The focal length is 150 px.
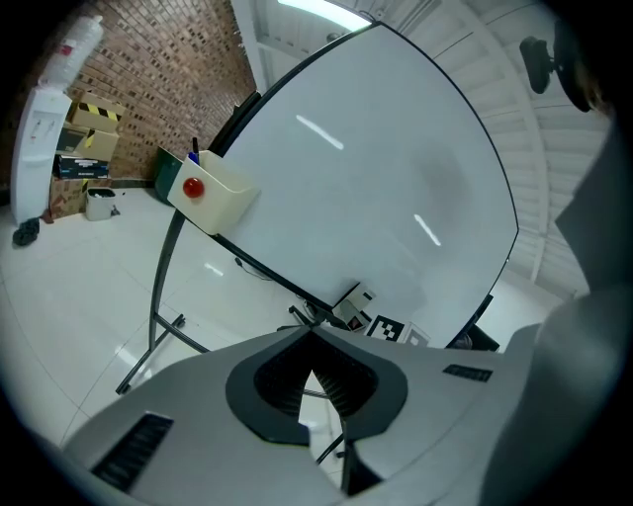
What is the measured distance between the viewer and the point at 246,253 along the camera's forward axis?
1.091ft

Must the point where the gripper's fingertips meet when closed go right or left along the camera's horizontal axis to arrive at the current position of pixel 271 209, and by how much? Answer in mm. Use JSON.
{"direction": "left", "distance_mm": 99}

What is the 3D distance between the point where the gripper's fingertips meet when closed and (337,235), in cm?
25.3

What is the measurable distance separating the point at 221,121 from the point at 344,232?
3371 mm

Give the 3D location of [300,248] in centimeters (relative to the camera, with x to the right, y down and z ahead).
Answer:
(-3.1, 0.0, 34.4)

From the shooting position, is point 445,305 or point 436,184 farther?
point 445,305

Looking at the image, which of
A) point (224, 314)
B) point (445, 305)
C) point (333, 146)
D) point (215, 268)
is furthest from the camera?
point (215, 268)

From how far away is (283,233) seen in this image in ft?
1.080

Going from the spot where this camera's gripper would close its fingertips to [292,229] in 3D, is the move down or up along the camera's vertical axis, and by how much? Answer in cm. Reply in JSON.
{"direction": "up", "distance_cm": 9.5}

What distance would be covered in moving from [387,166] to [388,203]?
88mm

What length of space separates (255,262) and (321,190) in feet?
0.737

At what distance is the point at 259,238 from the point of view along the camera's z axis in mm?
326

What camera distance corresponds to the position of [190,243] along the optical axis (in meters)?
1.445

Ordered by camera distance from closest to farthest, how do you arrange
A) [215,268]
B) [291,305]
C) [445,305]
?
[445,305]
[215,268]
[291,305]

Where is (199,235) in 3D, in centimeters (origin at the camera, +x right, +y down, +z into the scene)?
(-150.4, -16.7, 169.1)

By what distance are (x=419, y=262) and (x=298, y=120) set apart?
487 mm

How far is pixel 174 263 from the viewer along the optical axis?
3.517ft

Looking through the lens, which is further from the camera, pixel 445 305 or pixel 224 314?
pixel 224 314

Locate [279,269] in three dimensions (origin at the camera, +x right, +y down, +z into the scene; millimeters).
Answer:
(-83, 51, 354)

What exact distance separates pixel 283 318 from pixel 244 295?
0.477 metres

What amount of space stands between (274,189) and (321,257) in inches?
7.38

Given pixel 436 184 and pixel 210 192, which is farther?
pixel 436 184

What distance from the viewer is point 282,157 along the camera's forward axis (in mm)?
282

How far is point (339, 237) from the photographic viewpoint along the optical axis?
0.345 metres

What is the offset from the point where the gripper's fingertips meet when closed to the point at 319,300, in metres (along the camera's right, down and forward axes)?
(0.009, 0.089, 0.281)

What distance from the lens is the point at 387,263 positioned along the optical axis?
37.8 centimetres

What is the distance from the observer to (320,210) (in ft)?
1.059
